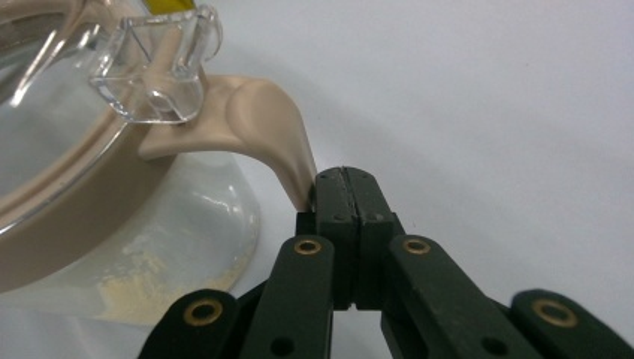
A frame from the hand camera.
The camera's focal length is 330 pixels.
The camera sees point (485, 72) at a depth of 0.173 m.
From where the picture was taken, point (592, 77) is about 0.164 m away.
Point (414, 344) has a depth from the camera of 0.060 m.
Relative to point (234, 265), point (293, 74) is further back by 0.058 m.
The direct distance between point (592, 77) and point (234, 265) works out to 0.197 m.
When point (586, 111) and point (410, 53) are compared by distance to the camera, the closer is point (586, 111).
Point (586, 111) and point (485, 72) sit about 0.050 m from each other.
